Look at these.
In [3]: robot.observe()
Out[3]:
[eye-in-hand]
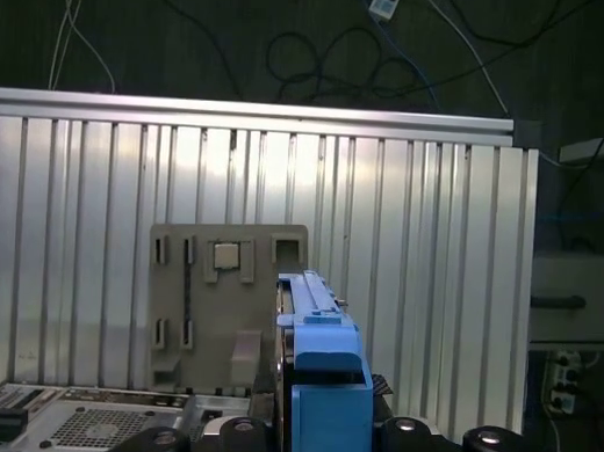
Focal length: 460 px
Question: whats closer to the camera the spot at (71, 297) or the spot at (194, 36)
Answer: Looks like the spot at (71, 297).

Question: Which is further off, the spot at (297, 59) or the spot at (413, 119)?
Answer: It's the spot at (297, 59).

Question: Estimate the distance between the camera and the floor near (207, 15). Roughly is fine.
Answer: Looks like 1445 millimeters.

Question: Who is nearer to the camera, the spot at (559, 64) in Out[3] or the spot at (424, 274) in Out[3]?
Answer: That's the spot at (424, 274) in Out[3].

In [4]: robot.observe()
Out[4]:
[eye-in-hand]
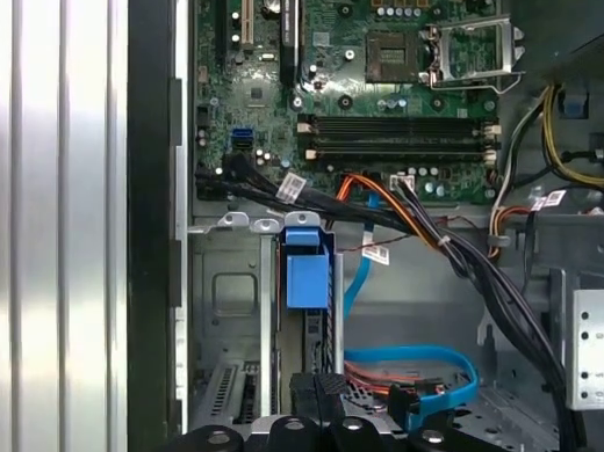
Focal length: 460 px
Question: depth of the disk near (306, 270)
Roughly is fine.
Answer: Estimated at 231 millimeters.

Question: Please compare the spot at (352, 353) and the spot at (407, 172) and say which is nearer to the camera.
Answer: That's the spot at (352, 353).

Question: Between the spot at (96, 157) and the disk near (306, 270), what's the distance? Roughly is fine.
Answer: That's roughly 243 millimeters.

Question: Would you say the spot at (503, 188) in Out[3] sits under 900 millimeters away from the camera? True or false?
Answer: true

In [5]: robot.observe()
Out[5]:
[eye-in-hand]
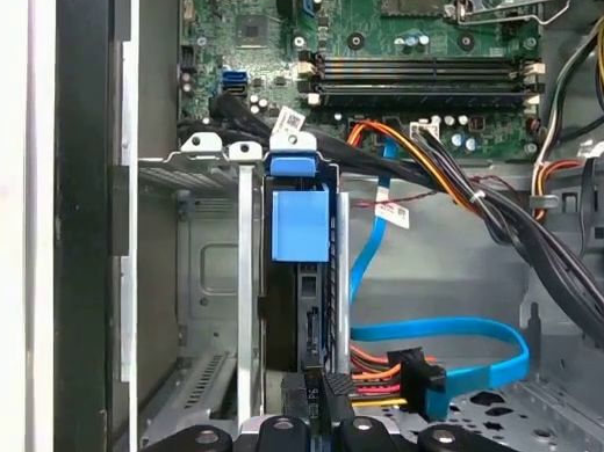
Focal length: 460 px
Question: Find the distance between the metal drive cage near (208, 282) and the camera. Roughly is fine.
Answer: 328 millimeters or so.

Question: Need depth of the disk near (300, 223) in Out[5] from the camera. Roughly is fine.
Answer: The disk near (300, 223) in Out[5] sits about 172 millimeters away.

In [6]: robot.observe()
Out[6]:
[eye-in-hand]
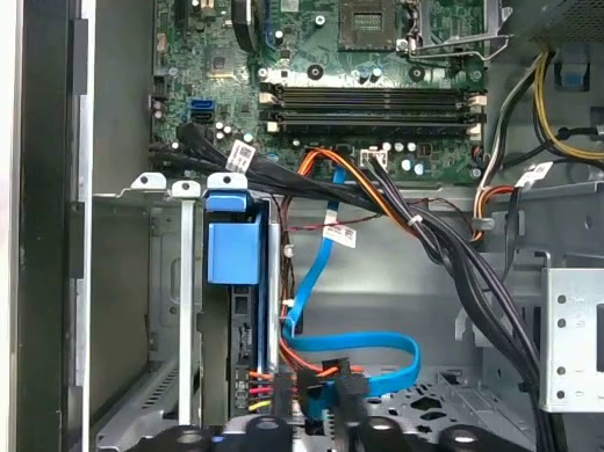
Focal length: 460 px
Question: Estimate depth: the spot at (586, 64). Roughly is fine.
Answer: I'd estimate 354 millimeters.

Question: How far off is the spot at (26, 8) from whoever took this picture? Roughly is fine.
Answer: Roughly 181 millimeters.

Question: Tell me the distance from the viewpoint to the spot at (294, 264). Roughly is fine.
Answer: 352 millimeters from the camera.

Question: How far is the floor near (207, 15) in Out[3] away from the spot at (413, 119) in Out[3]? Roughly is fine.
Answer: Roughly 1076 millimeters.

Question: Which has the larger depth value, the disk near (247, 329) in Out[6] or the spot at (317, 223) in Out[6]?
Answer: The more distant is the spot at (317, 223) in Out[6].

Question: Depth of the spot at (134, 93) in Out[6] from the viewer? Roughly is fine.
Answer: The depth is 292 millimeters.

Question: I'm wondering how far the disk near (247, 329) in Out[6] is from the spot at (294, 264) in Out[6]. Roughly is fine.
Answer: 149 millimeters or so.

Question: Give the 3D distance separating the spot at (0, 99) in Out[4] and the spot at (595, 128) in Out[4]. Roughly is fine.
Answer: About 505 millimeters, straight-line.

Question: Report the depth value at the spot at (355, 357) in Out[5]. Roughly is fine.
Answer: Depth: 233 millimeters.

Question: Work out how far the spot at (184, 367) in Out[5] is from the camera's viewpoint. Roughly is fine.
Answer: It's 294 millimeters away.

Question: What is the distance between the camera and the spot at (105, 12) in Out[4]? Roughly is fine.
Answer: Depth: 381 millimeters.

